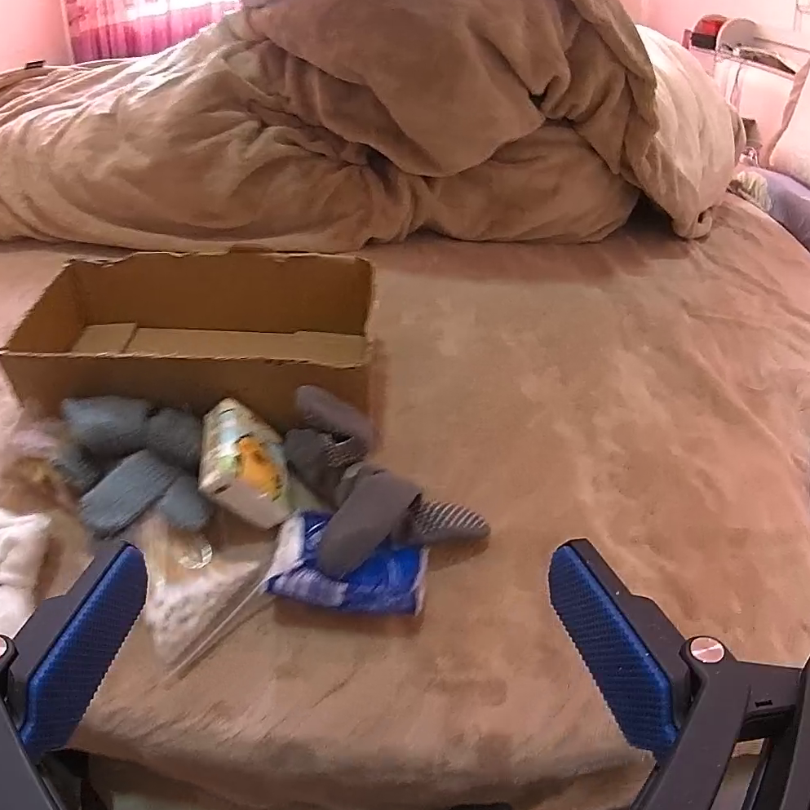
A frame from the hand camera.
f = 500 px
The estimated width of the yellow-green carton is 6.6 cm.
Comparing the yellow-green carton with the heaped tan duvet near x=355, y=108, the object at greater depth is the heaped tan duvet.
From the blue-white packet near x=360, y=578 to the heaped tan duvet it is 43.2 cm.
